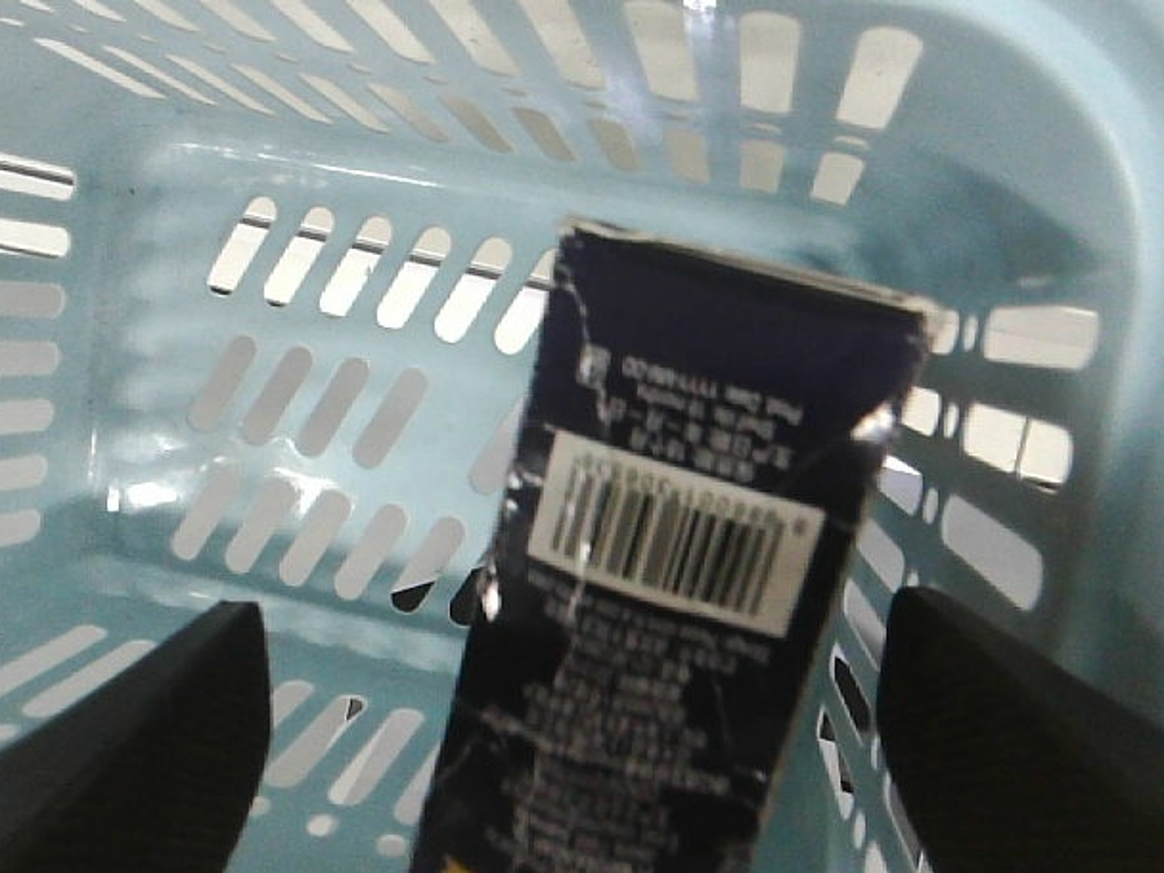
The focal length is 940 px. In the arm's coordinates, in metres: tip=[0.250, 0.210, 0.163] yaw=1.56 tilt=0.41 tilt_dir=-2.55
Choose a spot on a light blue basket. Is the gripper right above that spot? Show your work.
Light blue basket: pixel (198, 422)
Going straight down, the gripper lands at: (685, 522)
Error right in the image ≈ -0.149 m
Error up in the image ≈ 0.023 m
Image right, in the arm's axes = (cos(yaw), sin(yaw)) = (cos(1.56), sin(1.56)) = (0.011, 1.000)
Image up, in the arm's axes = (-sin(yaw), cos(yaw)) = (-1.000, 0.011)
Move = error right × image right + error up × image up = -0.149 × (0.011, 1.000) + 0.023 × (-1.000, 0.011) = (-0.025, -0.149) m
Goal = tip + move = (0.250, 0.210) + (-0.025, -0.149) = (0.225, 0.061) m
Distance to move = √((-0.025)² + (-0.149)²) = 0.151 m
Lined up (within 0.02 m)? 0.151 ≥ 0.02, so no
